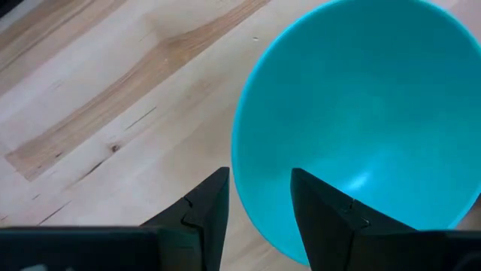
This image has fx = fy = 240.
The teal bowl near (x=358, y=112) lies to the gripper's right.
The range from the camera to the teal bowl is 182 millimeters.
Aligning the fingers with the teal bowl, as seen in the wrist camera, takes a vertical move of 11 millimeters up.
